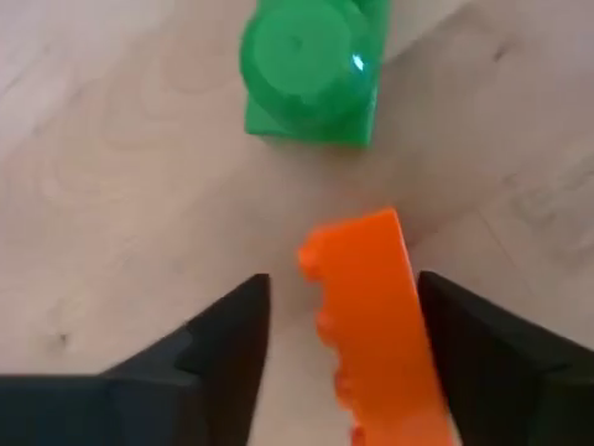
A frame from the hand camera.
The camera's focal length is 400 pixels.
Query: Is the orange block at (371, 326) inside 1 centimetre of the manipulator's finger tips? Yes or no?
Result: no
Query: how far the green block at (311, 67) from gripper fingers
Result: 6.0 centimetres
